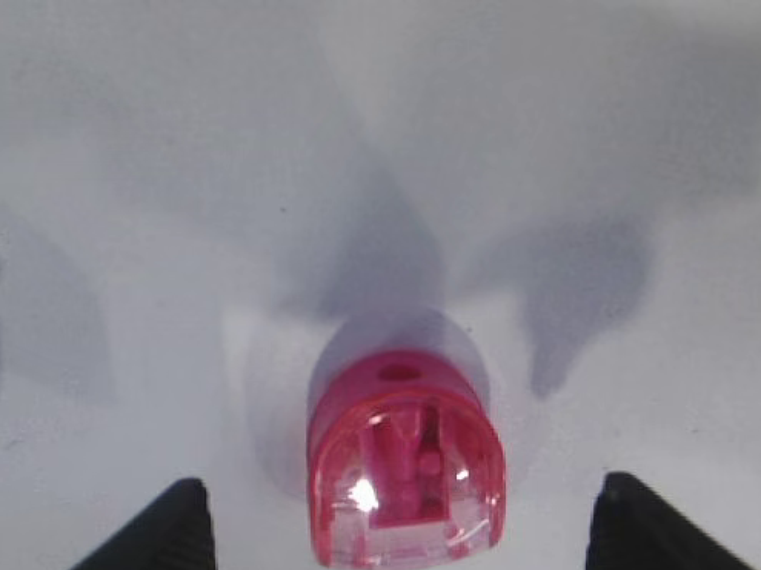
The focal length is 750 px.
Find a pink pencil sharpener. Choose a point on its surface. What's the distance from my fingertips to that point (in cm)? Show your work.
Where the fingertips would meet: pixel (398, 497), depth ≈ 12.1 cm
Pink pencil sharpener: pixel (405, 449), depth ≈ 13.5 cm
Forward = object depth − fingertip depth = 13.5 − 12.1 = 1.4 cm
Right of the fingertips ≈ 0.1 cm
Down from the fingertips ≈ -0.6 cm
Distance = √(forward² + right² + down²) = √(1.4² + 0.1² + (-0.6)²) = 1.5 cm
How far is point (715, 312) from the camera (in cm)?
14.9
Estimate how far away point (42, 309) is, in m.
0.13
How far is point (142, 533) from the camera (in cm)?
9.8
